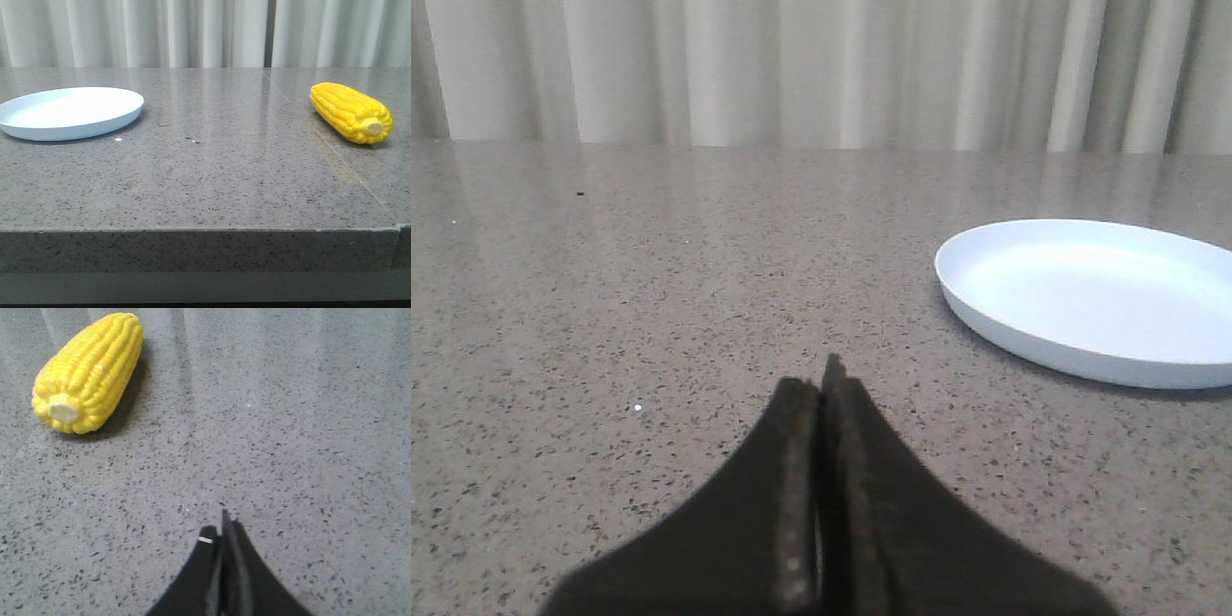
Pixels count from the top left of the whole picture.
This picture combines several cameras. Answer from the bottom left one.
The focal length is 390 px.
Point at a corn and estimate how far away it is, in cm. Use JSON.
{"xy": [91, 372], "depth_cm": 24.4}
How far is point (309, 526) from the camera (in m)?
0.181
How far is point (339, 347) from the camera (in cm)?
35.0
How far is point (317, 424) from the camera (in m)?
0.251
